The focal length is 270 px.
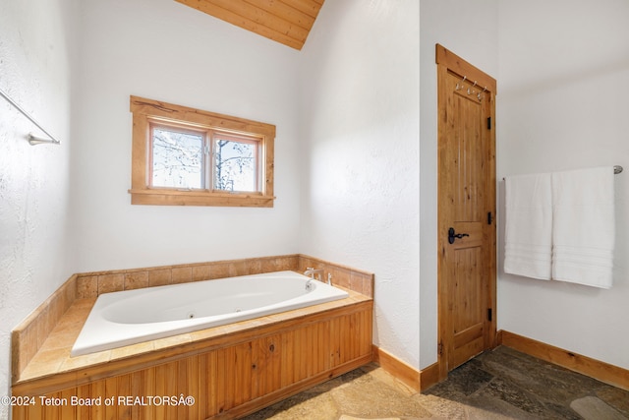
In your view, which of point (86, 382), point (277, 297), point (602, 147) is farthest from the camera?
point (277, 297)

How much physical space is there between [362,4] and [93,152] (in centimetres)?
236

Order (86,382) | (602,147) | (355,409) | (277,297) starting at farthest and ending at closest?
(277,297) → (602,147) → (355,409) → (86,382)

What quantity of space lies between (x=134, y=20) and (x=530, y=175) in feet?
10.9

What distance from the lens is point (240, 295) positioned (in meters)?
2.41

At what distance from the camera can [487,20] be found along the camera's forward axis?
2.20 meters

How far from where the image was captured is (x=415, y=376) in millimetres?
1669

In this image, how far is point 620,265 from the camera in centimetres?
170

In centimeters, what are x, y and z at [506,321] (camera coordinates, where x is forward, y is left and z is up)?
(225, -160, -93)

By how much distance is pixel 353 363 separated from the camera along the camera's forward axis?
190cm

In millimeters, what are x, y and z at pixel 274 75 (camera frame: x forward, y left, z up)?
(2824, 417, 1411)

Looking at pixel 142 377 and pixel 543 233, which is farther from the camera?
pixel 543 233

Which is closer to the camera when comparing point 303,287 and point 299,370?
point 299,370

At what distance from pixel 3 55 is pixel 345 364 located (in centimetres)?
228

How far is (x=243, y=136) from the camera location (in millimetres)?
2705

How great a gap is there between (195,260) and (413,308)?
1.82 metres

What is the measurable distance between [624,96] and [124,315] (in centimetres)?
355

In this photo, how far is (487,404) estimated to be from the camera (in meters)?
1.53

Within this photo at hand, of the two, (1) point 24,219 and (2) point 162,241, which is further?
(2) point 162,241

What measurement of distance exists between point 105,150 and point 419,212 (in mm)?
2307

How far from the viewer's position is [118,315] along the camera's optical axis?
1.81m

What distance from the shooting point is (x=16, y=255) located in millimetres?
1080

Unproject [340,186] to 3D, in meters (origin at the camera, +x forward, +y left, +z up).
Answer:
(2.37, -0.23, 0.21)
